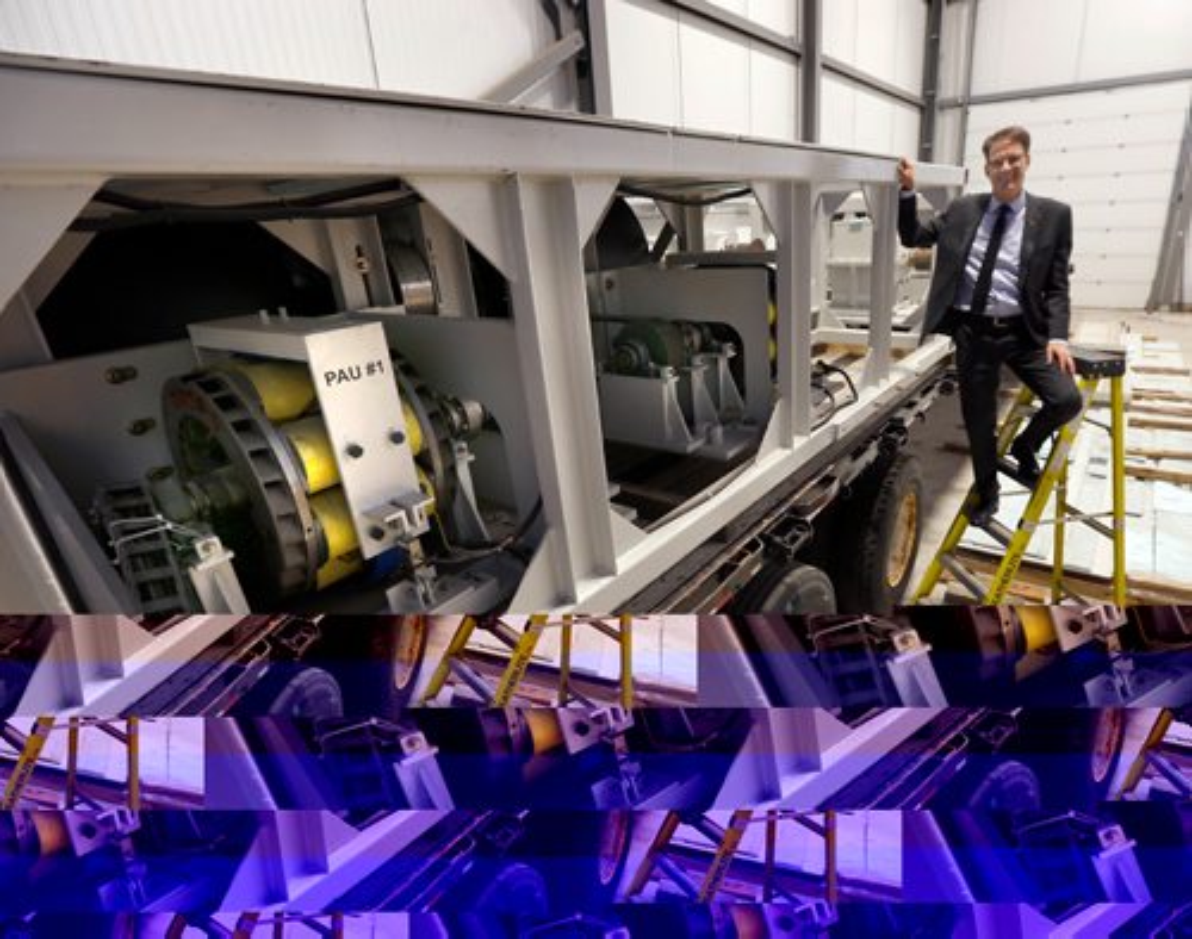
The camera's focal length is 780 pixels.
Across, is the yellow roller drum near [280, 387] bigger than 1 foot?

no

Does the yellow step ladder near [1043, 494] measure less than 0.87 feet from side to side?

no

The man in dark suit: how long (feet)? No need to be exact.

6

